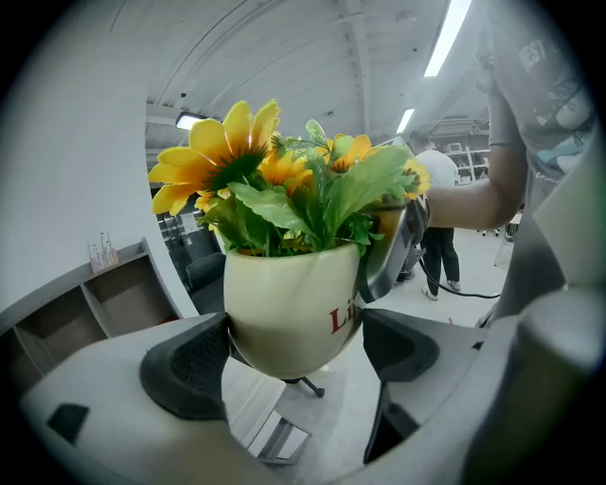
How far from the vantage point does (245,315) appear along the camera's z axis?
8.5cm

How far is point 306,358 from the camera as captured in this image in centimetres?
8.6
